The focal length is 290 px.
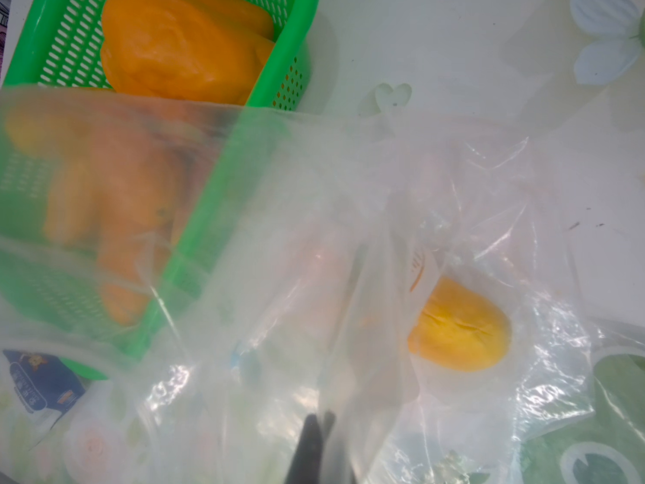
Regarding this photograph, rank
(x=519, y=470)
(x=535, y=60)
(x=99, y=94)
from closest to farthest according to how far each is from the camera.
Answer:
(x=519, y=470) < (x=535, y=60) < (x=99, y=94)

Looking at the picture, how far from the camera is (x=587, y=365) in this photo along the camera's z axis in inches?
8.64

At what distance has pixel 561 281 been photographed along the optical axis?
232 millimetres

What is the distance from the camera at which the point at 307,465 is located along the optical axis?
2.69 inches

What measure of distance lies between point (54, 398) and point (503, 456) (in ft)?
1.585

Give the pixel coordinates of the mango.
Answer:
[459, 332]

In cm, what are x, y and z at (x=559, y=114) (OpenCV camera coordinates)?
(19.3, -9.6, 24.4)

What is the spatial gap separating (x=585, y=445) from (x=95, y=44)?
56.4 cm

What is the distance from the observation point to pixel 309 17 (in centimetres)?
21.0

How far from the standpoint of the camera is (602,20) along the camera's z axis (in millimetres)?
240

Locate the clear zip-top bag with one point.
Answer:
[496,240]

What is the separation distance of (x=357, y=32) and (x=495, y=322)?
276 mm

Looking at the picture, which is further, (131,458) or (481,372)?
(131,458)

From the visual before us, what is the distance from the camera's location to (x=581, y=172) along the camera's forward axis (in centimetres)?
23.7

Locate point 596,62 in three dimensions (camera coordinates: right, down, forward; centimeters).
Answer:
(21.6, -13.1, 23.9)

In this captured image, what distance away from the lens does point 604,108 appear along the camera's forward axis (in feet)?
0.775

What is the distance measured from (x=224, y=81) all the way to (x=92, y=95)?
0.187 metres

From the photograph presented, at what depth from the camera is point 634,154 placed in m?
0.228

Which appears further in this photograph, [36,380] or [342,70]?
[36,380]
